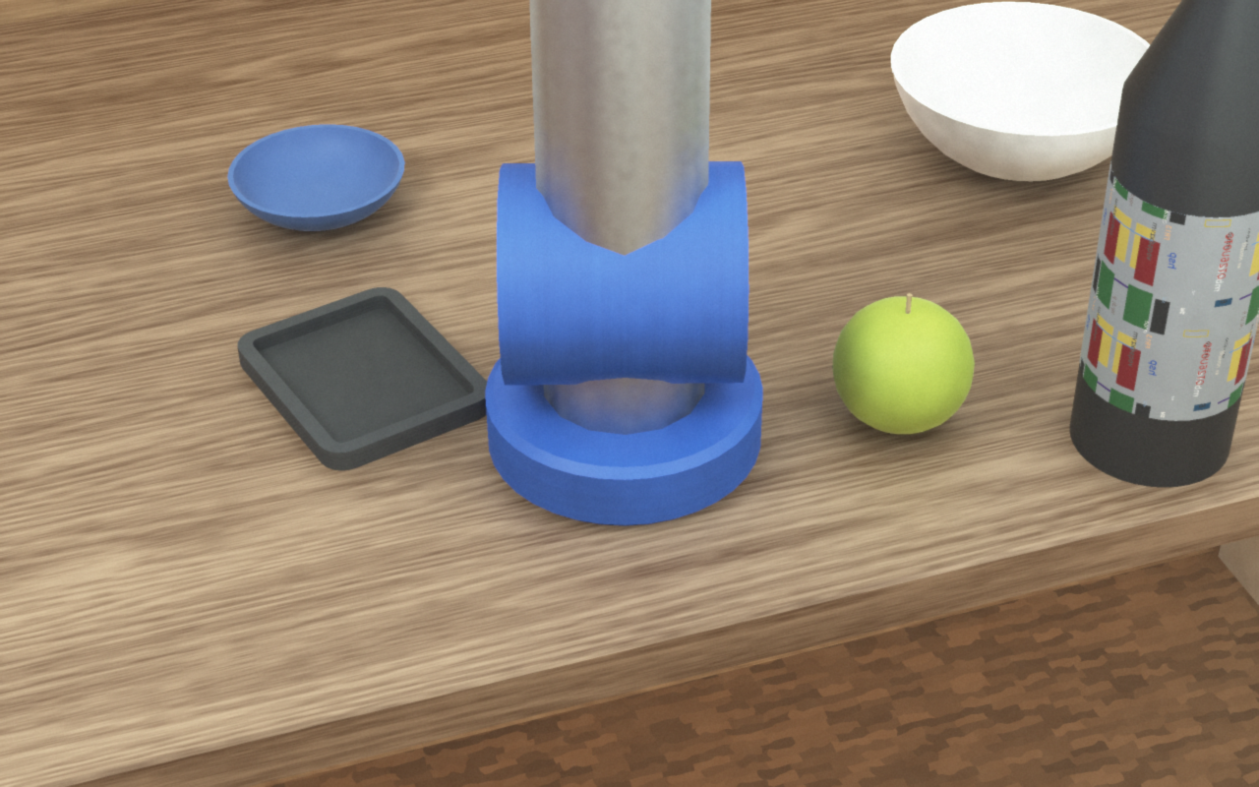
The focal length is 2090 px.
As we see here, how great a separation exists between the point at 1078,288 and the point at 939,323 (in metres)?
0.157

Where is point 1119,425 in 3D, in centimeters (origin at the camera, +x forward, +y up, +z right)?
(96.7, -1.5, 22.7)

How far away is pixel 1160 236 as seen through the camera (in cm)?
90.1

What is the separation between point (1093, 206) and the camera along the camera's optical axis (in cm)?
117.1

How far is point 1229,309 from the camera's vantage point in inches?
36.21

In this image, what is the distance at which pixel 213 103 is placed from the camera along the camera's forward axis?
126.8cm

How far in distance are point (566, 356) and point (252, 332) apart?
219mm

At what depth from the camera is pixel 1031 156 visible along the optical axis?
114.1 centimetres

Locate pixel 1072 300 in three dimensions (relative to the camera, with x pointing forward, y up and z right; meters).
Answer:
(1.099, 0.049, 0.233)

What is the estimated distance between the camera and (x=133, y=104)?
4.161ft

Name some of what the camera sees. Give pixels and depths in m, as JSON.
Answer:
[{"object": "bowl", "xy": [1016, 86], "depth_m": 1.252}]

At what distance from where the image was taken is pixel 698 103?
0.883m

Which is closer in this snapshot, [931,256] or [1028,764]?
[931,256]

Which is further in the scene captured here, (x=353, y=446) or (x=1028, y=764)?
(x=1028, y=764)

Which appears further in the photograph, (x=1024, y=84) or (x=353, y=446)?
(x=1024, y=84)

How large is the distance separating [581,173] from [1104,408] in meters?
0.274

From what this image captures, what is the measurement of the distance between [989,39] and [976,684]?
2.841 ft

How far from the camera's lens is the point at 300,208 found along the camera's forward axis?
1168 millimetres
